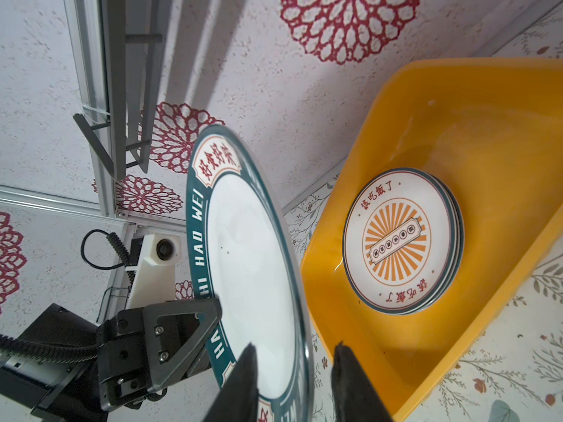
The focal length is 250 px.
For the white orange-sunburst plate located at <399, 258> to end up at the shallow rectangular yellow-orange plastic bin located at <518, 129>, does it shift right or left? Right
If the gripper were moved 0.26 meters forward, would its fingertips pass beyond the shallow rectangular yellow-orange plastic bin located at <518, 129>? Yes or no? Yes
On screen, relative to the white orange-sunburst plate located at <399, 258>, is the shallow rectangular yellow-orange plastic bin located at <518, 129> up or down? Up
